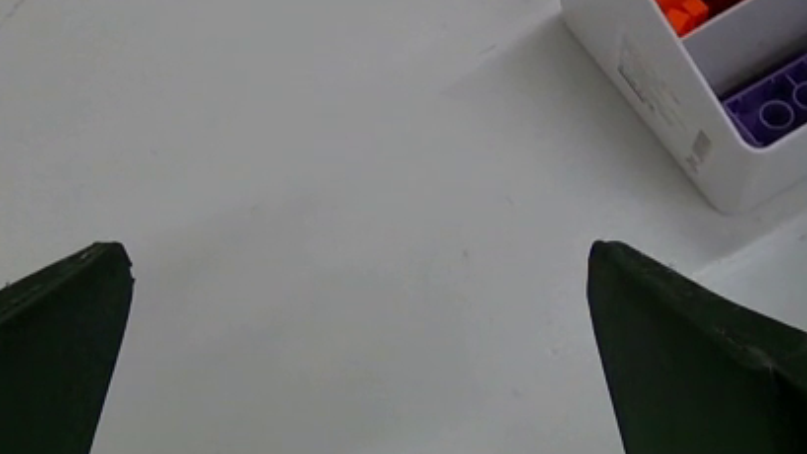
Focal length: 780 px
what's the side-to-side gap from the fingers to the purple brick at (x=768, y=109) right by 166 millimeters
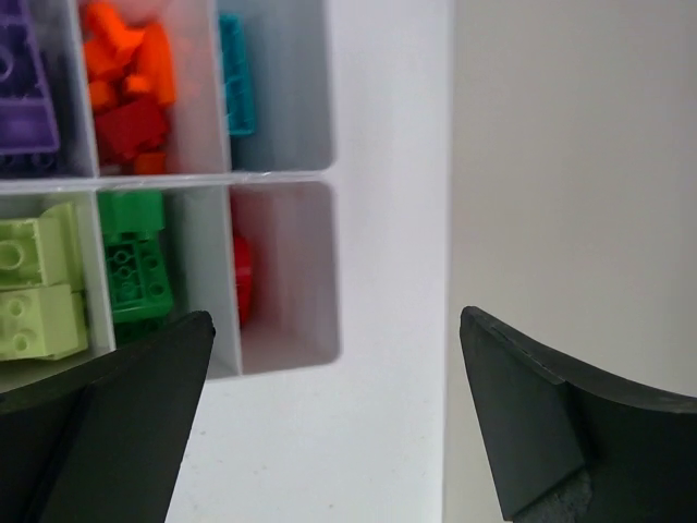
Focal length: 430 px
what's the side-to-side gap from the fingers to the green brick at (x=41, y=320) left by 134 millimeters
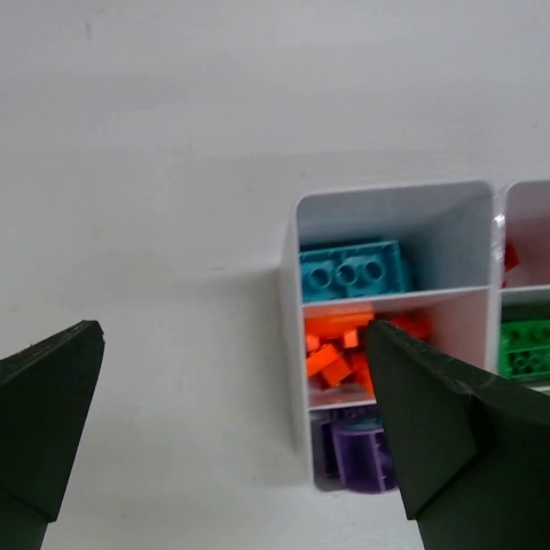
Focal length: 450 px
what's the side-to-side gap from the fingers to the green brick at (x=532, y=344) right by 173 millimeters
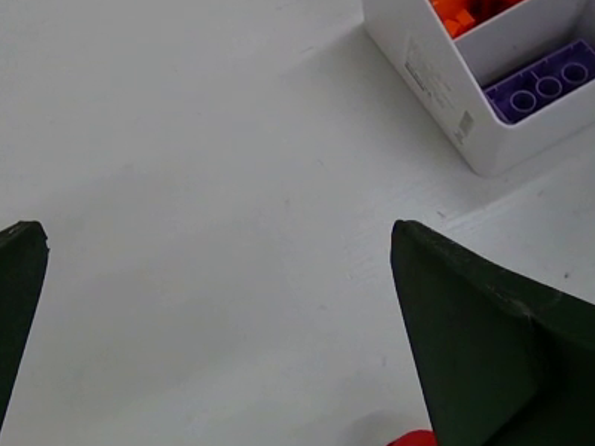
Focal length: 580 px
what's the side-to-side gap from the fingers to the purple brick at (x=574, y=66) right by 192 millimeters
